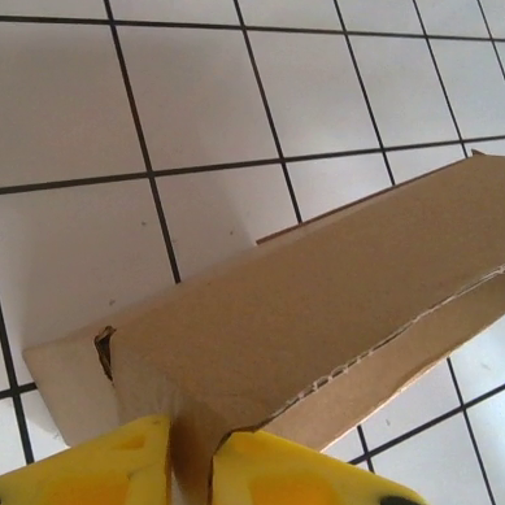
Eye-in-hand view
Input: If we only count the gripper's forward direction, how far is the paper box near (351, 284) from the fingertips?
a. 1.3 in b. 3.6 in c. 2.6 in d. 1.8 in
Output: a.
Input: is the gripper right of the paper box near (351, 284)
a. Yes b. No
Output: b.
